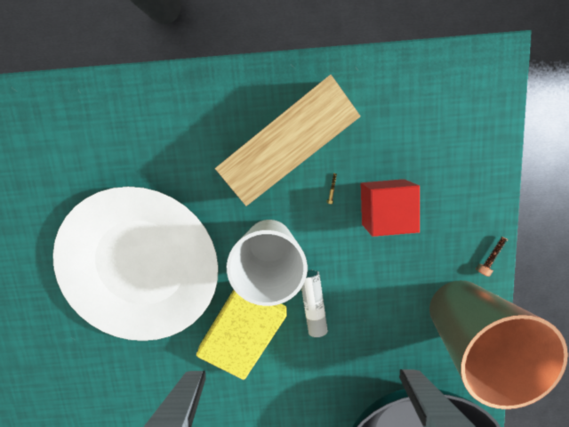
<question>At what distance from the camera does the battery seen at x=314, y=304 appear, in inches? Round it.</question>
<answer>15 in</answer>
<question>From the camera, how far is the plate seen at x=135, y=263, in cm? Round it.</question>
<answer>39 cm</answer>
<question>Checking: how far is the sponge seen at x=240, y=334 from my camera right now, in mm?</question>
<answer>392 mm</answer>
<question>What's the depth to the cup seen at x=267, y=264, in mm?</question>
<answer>390 mm</answer>
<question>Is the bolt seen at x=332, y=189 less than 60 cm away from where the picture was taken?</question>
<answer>yes</answer>
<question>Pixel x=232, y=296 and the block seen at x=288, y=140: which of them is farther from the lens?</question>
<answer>pixel x=232, y=296</answer>
